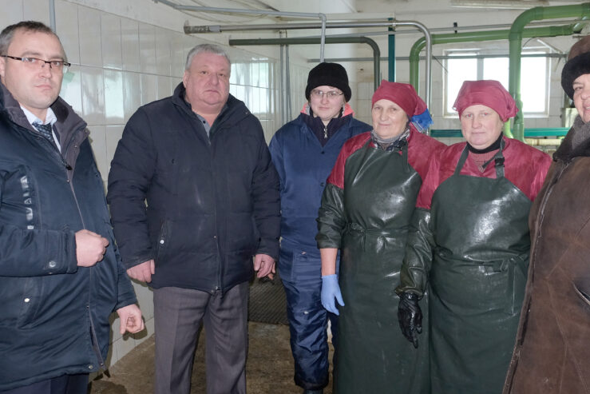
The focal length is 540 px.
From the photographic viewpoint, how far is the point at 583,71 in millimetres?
1354

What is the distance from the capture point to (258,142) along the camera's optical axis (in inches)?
85.4

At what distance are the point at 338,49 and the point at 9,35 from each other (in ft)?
21.8

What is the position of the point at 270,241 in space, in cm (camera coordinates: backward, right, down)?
(-221, -10, 18)

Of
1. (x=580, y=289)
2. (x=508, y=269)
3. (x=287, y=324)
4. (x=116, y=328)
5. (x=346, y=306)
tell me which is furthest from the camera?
(x=287, y=324)

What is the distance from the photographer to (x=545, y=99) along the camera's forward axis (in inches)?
334

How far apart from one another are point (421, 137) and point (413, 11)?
7390 millimetres

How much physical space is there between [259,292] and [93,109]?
205 centimetres

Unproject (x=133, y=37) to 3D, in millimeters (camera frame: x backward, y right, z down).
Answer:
(-2978, -873, -867)

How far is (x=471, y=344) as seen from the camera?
5.65ft

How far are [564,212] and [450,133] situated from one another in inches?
114

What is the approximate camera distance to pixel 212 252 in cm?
202

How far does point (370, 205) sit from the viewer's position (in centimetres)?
192

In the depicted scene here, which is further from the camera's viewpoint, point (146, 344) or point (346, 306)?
point (146, 344)

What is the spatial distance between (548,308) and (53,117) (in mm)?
1470

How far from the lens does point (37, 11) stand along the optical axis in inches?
90.2

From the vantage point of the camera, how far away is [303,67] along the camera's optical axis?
6.09m

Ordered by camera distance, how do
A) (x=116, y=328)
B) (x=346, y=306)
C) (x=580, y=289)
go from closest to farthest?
(x=580, y=289), (x=346, y=306), (x=116, y=328)

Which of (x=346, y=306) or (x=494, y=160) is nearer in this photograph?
(x=494, y=160)

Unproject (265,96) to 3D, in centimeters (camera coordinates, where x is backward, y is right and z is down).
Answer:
(-482, -26, -89)

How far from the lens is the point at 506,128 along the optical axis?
13.3 feet

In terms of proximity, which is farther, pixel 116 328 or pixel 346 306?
pixel 116 328

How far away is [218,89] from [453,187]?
93cm
